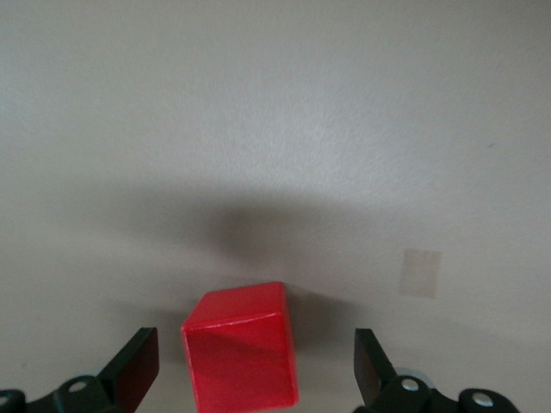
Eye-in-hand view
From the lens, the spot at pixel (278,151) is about 0.20 m away.
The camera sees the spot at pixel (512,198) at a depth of 0.20 m.
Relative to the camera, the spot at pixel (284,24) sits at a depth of 0.19 m.
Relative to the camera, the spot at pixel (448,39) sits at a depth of 0.19 m.
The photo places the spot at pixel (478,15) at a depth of 0.19 m.
